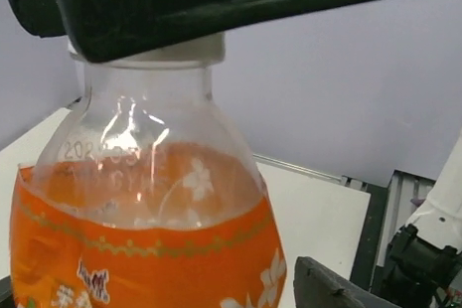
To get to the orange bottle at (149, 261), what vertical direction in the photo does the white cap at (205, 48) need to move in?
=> Down.
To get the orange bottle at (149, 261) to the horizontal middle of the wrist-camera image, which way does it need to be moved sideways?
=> Right.
